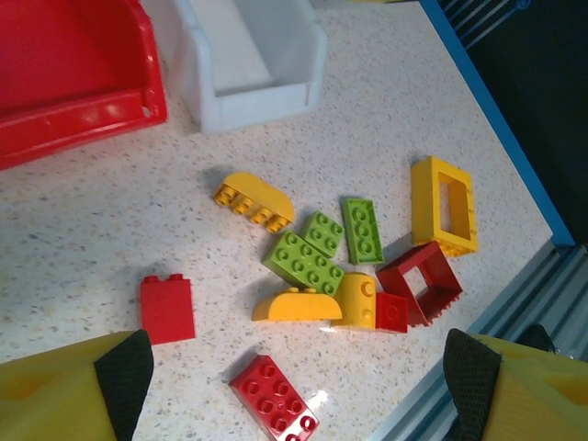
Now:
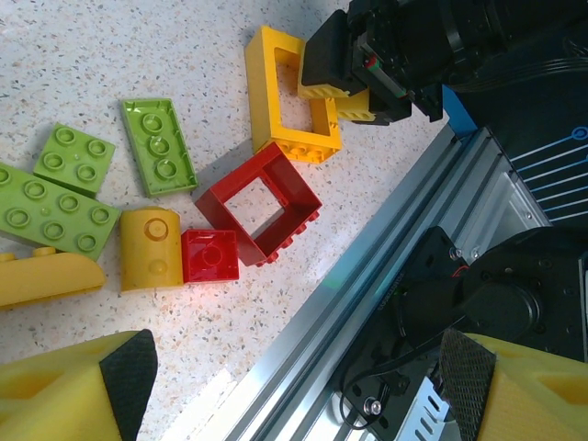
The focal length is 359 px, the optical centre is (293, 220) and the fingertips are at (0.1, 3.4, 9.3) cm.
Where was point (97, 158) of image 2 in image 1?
[337, 236]
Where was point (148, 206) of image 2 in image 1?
[357, 271]
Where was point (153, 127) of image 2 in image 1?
[361, 217]
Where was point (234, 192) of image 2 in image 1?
[404, 271]
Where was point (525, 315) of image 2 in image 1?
out of view
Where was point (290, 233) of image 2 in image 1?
[440, 308]
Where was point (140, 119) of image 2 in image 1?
[353, 211]
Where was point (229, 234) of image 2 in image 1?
[403, 300]
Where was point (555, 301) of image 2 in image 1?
out of view
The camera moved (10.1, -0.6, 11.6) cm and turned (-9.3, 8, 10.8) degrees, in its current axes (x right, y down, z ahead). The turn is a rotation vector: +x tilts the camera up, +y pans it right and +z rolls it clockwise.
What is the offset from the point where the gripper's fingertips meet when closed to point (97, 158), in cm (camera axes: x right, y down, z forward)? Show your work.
Same point in image 1: (337, 236)
Lens distortion: small
Without the rotation = (337, 236) rotated by (9.3, -8, -10.8) degrees = (284, 174)
Shift in x = 284 − 97 = 187 px
Pixels from centre = 284 − 293 = -9 px
Depth = (focal length × move right − pixels from centre × move ahead) / shift = (359 × 10.1 − (-9) × 11.6) / 187 = (3625.9 − (-104.4)) / 187 = 3730.3 / 187 = 19.9 cm
Right of the camera = (x − centre x) × depth / focal length = (97 − 293) × 19.9 / 359 = -10.9 cm
Down from the camera = (y − centre y) × depth / focal length = (158 − 220) × 19.9 / 359 = -3.4 cm
Offset = (right, down, depth) − fingertips = (-10.9, -3.4, 19.9) − (0.1, 3.4, 9.3) = (-11.0, -6.8, 10.6) cm
Between the fingers? no
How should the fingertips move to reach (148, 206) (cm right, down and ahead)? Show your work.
Same point in image 1: (357, 271)
Lens distortion: small
Without the rotation = (357, 271) rotated by (9.3, -8, -10.8) degrees = (309, 204)
Shift in x = 309 − 148 = 161 px
Pixels from centre = 309 − 293 = 16 px
Depth = (focal length × move right − pixels from centre × move ahead) / shift = (359 × 10.1 − 16 × 11.6) / 161 = (3625.9 − 185.6) / 161 = 3440.3 / 161 = 21.4 cm
Right of the camera = (x − centre x) × depth / focal length = (148 − 293) × 21.4 / 359 = -8.6 cm
Down from the camera = (y − centre y) × depth / focal length = (206 − 220) × 21.4 / 359 = -0.8 cm
Offset = (right, down, depth) − fingertips = (-8.6, -0.8, 21.4) − (0.1, 3.4, 9.3) = (-8.7, -4.2, 12.1) cm
Between the fingers? no
